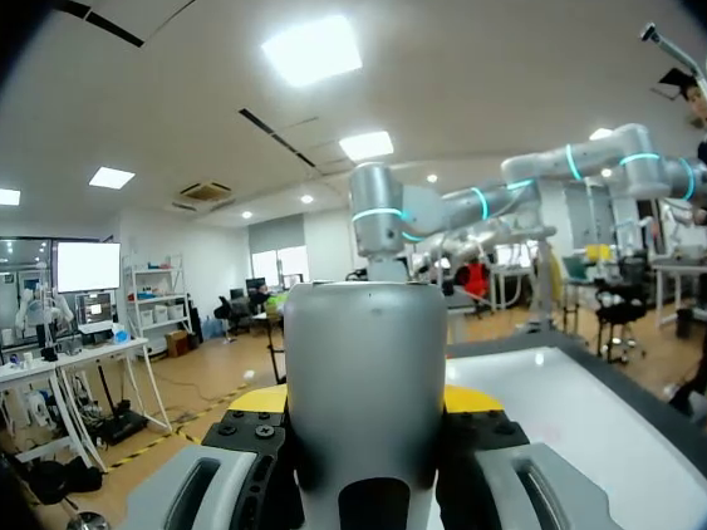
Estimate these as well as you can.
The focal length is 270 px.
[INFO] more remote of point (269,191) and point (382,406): point (269,191)
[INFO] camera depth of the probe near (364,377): 0.065 m
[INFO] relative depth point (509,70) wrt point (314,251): -3.798 m
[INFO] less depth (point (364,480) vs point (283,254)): point (364,480)
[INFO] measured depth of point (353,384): 0.065 m
